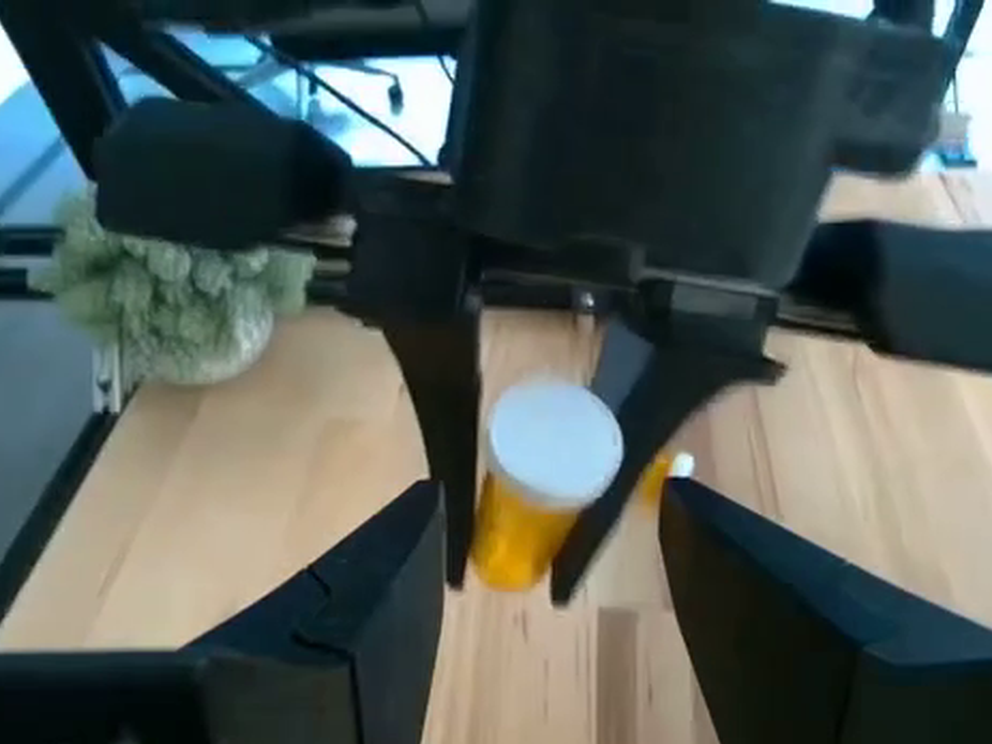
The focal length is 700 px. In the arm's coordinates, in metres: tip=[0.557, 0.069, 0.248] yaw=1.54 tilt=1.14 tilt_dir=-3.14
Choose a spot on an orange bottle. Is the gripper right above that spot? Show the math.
Orange bottle: pixel (538, 498)
Going straight down, the gripper lands: below the image
Gap right in the image: about -0.004 m
Gap up in the image: about 0.011 m
Image right, in the arm's axes = (cos(yaw), sin(yaw)) = (cos(1.54), sin(1.54)) = (0.031, 1.000)
Image up, in the arm's axes = (-sin(yaw), cos(yaw)) = (-1.000, 0.031)
Move = gap right * image right + gap up * image up = -0.004 * (0.031, 1.000) + 0.011 * (-1.000, 0.031) = (-0.011, -0.004) m
New position = tip + move = (0.557, 0.069) + (-0.011, -0.004) = (0.546, 0.065) m
Distance to move = sqrt((-0.011)^2 + (-0.004)^2) = 0.012 m
Lined up (within 0.02 m)? 0.012 < 0.02, so yes
